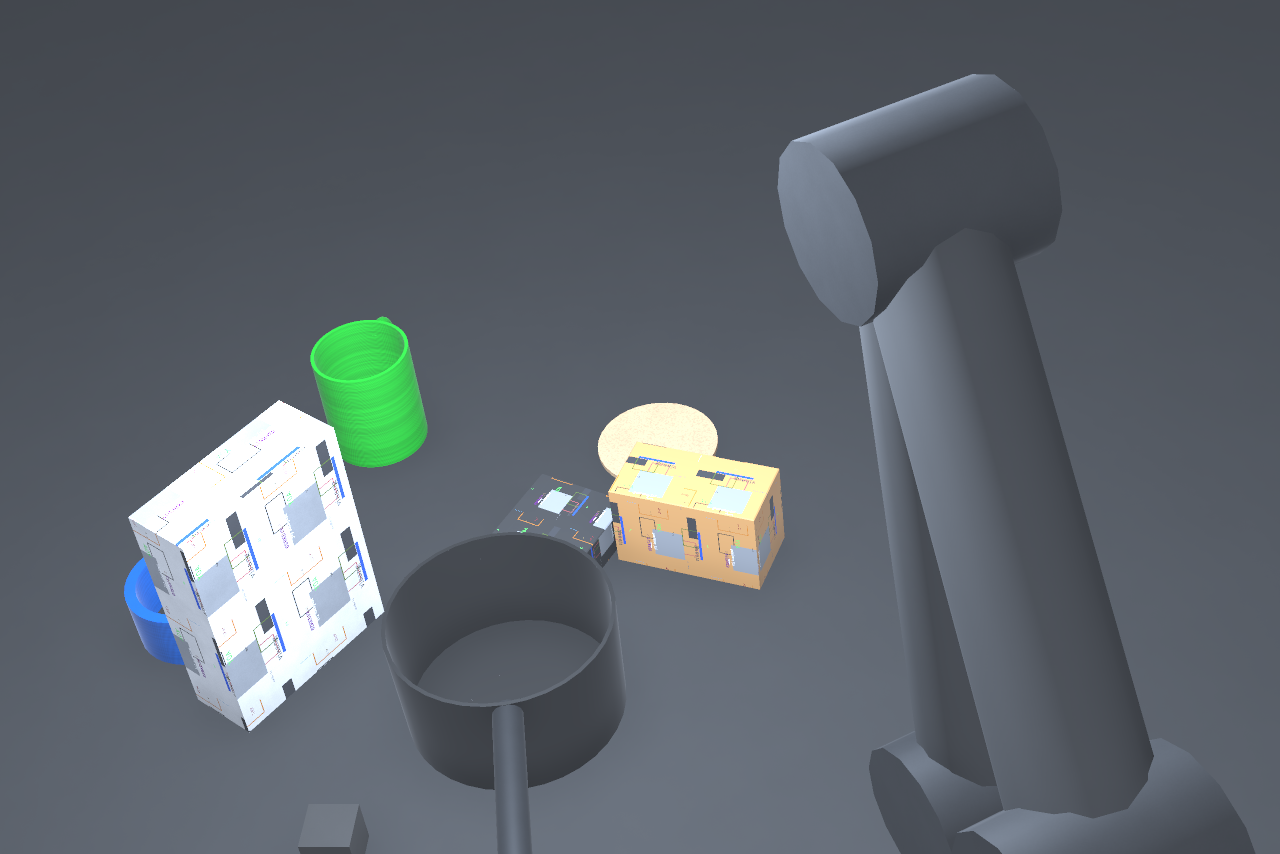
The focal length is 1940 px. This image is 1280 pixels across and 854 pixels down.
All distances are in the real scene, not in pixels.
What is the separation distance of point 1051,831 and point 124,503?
1050 mm

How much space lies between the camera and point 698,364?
1732 mm

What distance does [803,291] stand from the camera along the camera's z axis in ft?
5.890

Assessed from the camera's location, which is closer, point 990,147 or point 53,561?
point 990,147

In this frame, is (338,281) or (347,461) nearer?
(347,461)

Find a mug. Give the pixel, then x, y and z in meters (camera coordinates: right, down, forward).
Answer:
(374,404), at (-0.222, -0.019, 1.628)

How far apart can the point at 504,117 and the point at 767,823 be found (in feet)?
3.188

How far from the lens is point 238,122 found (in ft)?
6.961

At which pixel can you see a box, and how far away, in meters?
(260,563), 1.402 meters

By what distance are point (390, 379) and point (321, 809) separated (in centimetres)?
40.7

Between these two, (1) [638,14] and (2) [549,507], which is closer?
(2) [549,507]

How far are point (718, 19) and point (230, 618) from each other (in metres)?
1.056

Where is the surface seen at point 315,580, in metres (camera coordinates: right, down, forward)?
(-0.243, 0.115, 1.459)

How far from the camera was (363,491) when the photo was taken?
165.1 cm

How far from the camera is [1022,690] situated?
848mm

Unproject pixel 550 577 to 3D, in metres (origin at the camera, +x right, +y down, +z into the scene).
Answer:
(-0.068, 0.114, 1.476)

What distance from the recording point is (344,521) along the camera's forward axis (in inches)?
57.52

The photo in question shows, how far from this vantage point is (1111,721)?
84.4 cm

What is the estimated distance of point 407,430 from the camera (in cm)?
166.4
